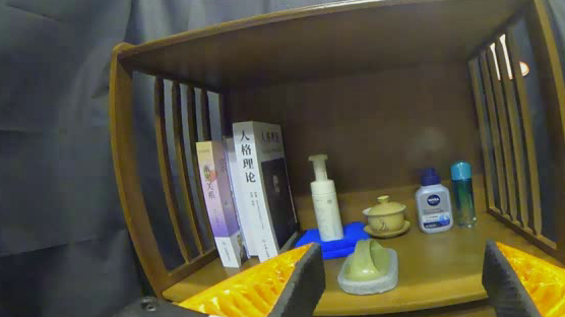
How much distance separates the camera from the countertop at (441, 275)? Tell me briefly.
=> Its depth is about 37.6 cm.
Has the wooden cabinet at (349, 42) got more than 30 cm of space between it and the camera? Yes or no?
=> yes
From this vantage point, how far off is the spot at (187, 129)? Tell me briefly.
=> I'd estimate 61.2 cm.
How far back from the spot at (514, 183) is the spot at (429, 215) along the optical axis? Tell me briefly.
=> Roughly 11.1 cm farther from the camera.
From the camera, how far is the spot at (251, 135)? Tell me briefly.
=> I'd say 53.2 cm.
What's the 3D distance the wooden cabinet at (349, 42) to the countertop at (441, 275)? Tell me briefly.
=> Close to 39.0 cm.
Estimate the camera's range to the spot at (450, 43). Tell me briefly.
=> Looks like 44.8 cm.
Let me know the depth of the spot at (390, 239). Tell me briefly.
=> I'd estimate 56.7 cm.
